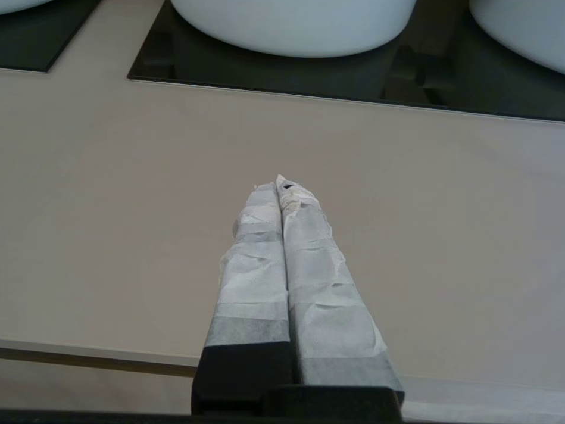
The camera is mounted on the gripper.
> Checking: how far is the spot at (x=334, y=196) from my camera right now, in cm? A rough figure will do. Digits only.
31
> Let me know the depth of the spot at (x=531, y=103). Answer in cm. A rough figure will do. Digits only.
41
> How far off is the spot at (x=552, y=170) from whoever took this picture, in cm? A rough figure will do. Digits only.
35
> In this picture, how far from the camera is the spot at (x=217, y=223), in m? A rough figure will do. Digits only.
0.28
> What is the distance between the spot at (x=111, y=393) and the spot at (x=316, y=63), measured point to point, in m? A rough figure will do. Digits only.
0.36
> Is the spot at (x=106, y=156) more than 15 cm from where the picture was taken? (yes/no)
yes
